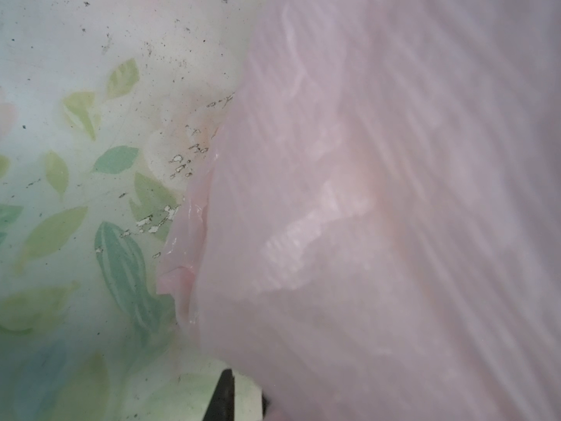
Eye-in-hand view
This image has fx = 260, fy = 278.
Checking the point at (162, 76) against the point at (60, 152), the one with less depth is the point at (60, 152).
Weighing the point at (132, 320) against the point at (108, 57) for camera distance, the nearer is the point at (132, 320).
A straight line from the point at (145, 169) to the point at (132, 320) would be 8.4 centimeters long.
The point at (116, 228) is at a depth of 14.1 centimeters.
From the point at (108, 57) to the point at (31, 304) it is 14.8 centimeters.
